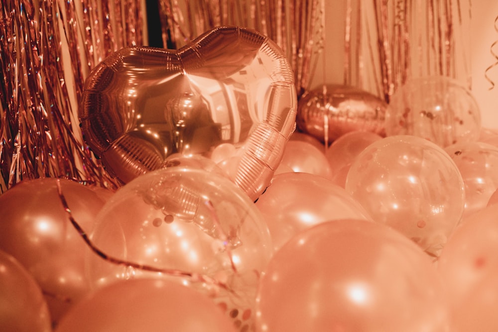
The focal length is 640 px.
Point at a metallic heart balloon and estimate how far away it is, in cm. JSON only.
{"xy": [192, 106], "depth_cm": 124.3}
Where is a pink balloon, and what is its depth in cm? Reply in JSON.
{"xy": [409, 189], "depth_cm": 139.4}
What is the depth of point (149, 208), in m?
1.075
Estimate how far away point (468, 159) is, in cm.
161.3
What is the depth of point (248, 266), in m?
1.078
